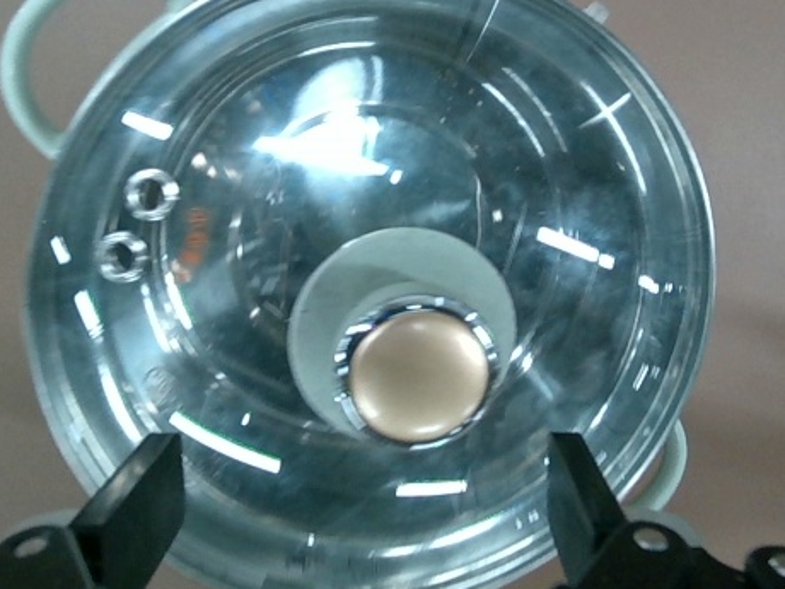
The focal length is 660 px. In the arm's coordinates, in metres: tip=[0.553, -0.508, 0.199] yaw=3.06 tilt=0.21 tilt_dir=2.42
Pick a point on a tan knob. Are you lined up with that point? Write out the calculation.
Tan knob: pixel (417, 378)
Where the gripper would land: (363, 431)
Offset right in the image ≈ 0.015 m
Offset up in the image ≈ 0.013 m
Image right, in the arm's axes = (cos(yaw), sin(yaw)) = (cos(3.06), sin(3.06)) = (-0.997, 0.082)
Image up, in the arm's axes = (-sin(yaw), cos(yaw)) = (-0.082, -0.997)
Move = offset right × image right + offset up × image up = 0.015 × (-0.997, 0.082) + 0.013 × (-0.082, -0.997) = (-0.016, -0.012) m
New position = tip + move = (0.553, -0.508) + (-0.016, -0.012) = (0.537, -0.520) m
Distance to move = √((-0.016)² + (-0.012)²) = 0.02000 m
Lined up (within 0.02 m)? 0.02000 ≥ 0.02, so no
